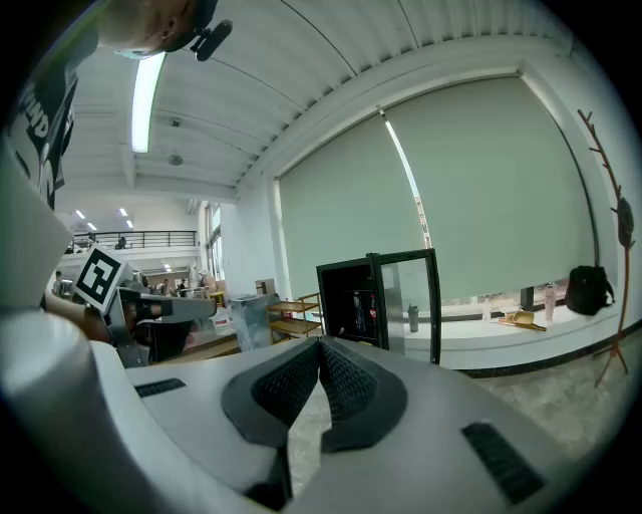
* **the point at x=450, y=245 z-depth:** 1.00 metres
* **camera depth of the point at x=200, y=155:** 1.61 metres
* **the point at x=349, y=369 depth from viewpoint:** 0.08 metres
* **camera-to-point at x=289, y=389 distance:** 0.07 metres
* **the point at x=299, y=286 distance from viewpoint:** 2.07 metres
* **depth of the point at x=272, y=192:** 2.18 metres
